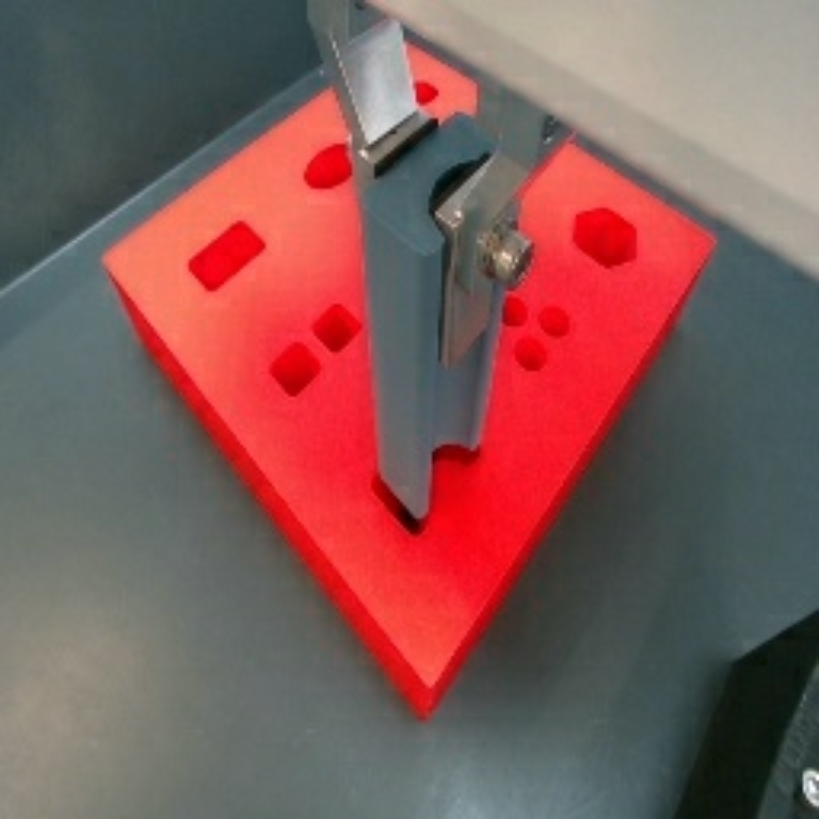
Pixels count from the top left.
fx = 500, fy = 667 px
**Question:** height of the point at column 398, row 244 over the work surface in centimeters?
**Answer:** 14.5

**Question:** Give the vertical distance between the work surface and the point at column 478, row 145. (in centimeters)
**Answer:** 14.7

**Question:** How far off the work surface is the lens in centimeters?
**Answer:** 22.3

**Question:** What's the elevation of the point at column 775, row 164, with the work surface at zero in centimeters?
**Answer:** 18.7

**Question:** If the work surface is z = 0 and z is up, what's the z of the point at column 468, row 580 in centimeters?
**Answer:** 4.8

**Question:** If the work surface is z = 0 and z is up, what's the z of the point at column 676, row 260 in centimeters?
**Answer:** 5.0

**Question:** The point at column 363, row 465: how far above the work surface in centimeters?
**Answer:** 4.9

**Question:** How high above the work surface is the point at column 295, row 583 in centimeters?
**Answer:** 0.0

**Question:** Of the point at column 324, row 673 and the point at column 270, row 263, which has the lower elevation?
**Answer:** point at column 324, row 673

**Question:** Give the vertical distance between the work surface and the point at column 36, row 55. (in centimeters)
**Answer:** 7.8

